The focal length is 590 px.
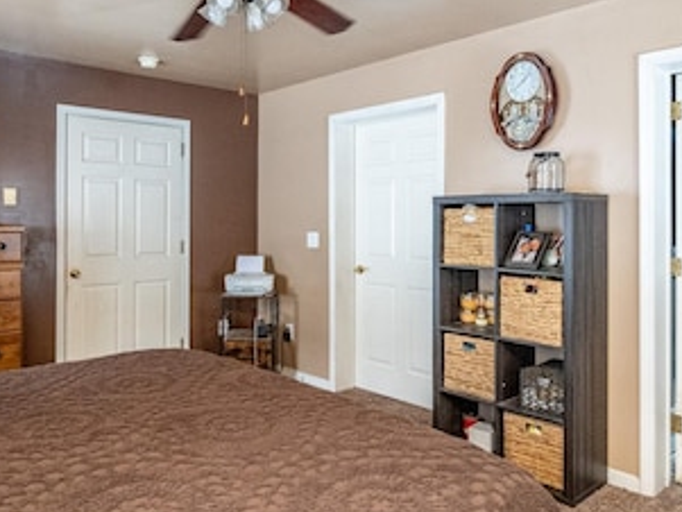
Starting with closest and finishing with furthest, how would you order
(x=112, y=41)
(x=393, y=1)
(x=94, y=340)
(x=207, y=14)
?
(x=207, y=14)
(x=393, y=1)
(x=112, y=41)
(x=94, y=340)

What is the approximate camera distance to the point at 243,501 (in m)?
1.14

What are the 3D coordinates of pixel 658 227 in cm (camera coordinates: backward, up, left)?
(-291, 14, -149)

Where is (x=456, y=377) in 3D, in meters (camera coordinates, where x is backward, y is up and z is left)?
(-3.25, -0.64, -0.60)

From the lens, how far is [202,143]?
467 centimetres

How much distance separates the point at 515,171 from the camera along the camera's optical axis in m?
3.36

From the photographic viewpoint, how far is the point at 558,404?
300 cm

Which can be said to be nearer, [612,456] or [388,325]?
[612,456]

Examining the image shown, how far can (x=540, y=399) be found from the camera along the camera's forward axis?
3041 millimetres

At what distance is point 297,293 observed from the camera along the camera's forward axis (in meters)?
4.77

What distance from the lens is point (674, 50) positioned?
2755 millimetres

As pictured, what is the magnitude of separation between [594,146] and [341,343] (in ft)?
7.63

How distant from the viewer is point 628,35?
2.90 m

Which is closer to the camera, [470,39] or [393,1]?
[393,1]

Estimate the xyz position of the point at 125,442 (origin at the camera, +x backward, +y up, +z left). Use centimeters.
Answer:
(-141, -45, 53)

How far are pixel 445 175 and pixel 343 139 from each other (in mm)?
1042

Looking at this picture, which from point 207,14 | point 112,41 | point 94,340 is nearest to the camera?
point 207,14

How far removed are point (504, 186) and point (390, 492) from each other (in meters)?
2.48

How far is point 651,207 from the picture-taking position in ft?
9.46

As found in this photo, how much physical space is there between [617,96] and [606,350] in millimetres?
1249

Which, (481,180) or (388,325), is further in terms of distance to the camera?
(388,325)

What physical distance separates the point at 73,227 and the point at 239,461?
3208 millimetres

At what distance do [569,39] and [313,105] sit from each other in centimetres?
200
